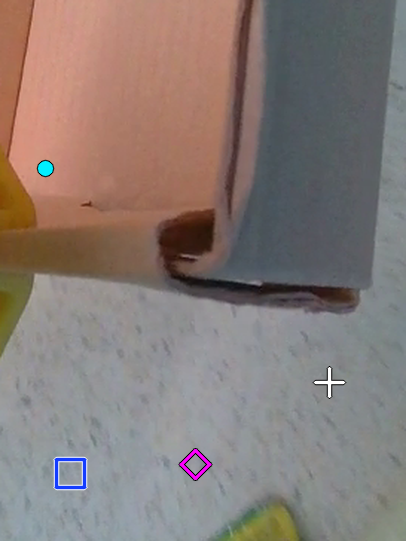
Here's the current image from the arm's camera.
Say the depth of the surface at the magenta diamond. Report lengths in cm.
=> 26.6 cm
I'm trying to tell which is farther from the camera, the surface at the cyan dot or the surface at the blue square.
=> The surface at the blue square
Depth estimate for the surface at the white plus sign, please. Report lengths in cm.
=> 25.4 cm
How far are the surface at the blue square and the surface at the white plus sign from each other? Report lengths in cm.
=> 12.4 cm
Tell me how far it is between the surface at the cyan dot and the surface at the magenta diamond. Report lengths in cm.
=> 17.3 cm
